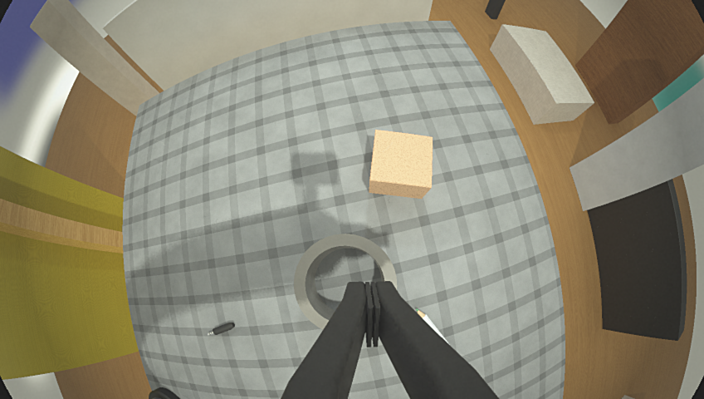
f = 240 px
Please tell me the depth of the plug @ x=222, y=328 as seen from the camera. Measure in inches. 9.8 in
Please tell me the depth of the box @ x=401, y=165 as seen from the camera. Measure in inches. 9.7 in
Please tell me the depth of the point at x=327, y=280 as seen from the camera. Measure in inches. 10.6 in
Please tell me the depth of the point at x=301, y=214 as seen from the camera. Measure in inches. 11.4 in
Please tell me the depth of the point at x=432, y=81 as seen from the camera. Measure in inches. 12.9 in
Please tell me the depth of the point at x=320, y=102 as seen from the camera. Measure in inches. 12.8 in
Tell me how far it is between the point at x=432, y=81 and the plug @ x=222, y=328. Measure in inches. 17.7 in
